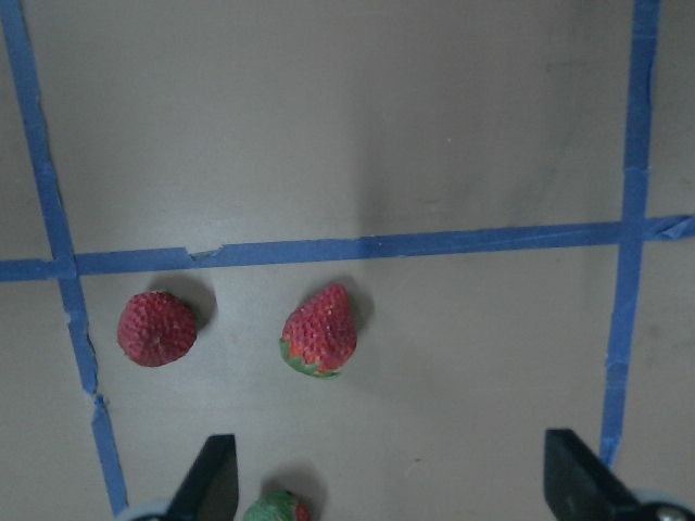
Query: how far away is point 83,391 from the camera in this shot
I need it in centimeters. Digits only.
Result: 23.7
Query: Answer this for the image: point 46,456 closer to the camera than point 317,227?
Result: no
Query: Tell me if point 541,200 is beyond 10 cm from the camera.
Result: yes
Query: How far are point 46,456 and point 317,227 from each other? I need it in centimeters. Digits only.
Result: 17.8
